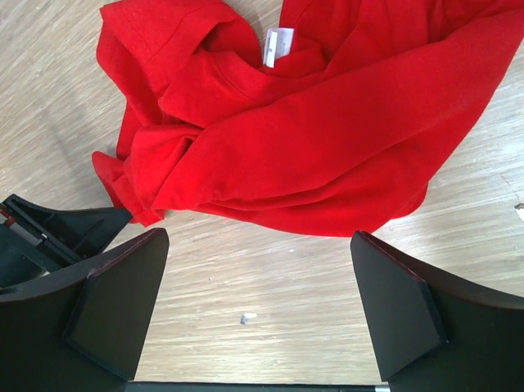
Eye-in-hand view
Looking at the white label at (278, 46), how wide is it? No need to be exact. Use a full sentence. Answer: The breadth of the white label at (278, 46) is about 2 centimeters.
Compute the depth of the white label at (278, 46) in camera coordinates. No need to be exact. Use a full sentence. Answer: The depth of the white label at (278, 46) is 24 centimeters.
